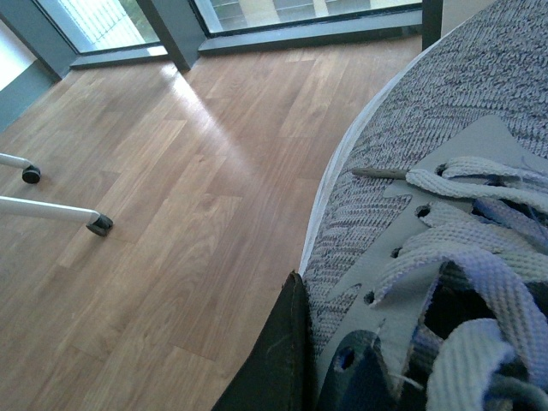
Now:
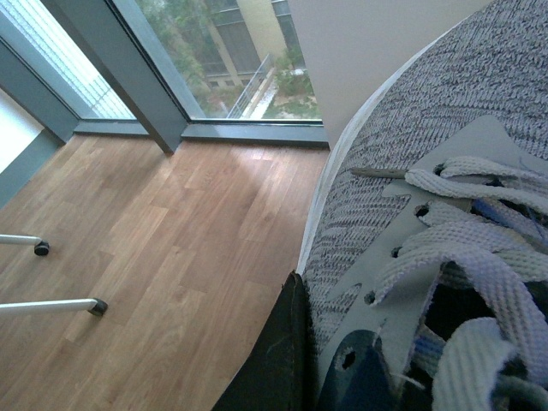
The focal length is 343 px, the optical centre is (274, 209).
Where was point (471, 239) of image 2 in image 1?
on the gripper
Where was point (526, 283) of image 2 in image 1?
on the gripper
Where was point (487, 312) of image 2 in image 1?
on the gripper
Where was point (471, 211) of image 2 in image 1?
on the gripper
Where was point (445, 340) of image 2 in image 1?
on the gripper
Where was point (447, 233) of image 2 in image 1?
on the gripper
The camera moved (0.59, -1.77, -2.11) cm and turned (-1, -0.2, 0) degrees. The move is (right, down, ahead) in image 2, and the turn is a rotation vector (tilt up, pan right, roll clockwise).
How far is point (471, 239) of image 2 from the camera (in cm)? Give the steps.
Match in image 1: it moves with the camera, so can't triangulate
Estimated depth ~ 6.7 cm
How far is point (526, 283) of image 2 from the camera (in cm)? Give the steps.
Match in image 1: it moves with the camera, so can't triangulate
Estimated depth ~ 6.0 cm
